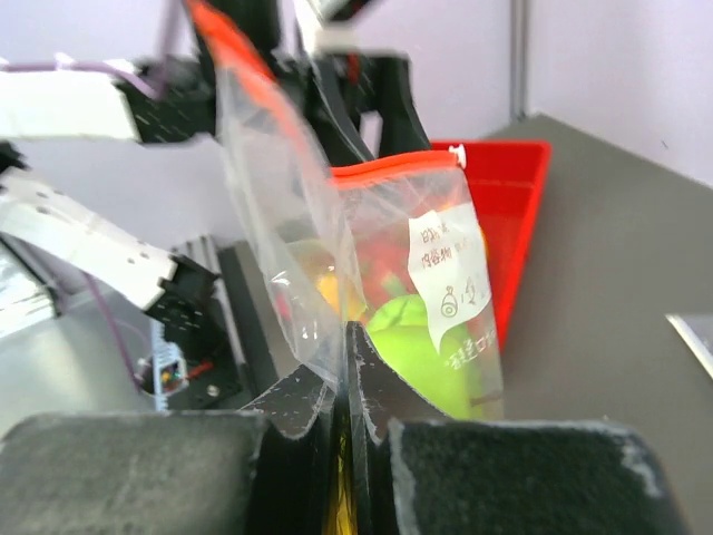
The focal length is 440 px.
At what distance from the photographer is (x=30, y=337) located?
0.768 meters

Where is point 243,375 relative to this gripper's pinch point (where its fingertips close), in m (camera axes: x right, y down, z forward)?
(-0.150, 0.121, 0.445)

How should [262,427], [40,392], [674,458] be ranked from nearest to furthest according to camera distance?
[262,427], [674,458], [40,392]

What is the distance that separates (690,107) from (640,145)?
107 millimetres

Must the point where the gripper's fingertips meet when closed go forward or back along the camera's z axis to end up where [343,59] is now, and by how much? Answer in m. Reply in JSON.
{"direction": "forward", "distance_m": 0.174}

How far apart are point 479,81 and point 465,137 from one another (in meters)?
0.118

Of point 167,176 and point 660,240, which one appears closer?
point 660,240

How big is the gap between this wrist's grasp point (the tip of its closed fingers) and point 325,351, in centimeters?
3.7

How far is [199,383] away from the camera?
59.3 centimetres

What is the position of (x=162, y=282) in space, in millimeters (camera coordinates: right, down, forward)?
(-233, 13, 522)

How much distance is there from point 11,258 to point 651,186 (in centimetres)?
106.1

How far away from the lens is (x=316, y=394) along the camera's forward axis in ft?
0.282

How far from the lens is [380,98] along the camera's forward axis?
1.216 feet

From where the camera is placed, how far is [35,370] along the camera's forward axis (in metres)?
0.702

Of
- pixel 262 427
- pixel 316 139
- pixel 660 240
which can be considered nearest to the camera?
pixel 262 427

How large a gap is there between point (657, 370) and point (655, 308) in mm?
92

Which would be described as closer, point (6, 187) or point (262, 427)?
point (262, 427)

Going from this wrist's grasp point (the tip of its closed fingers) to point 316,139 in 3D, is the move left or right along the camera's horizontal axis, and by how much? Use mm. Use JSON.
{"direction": "left", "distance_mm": 25}

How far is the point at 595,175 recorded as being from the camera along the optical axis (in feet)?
2.429

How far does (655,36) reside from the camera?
2.124 ft

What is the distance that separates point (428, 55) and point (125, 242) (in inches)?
25.71

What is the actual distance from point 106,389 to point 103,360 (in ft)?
0.215

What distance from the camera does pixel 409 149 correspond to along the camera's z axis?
1.218 ft

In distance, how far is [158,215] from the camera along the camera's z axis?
2.705 feet

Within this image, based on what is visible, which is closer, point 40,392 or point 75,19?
point 75,19

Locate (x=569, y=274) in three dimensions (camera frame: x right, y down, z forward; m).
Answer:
(0.293, 0.005, 0.598)

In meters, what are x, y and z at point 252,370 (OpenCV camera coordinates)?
(-0.146, 0.139, 0.613)
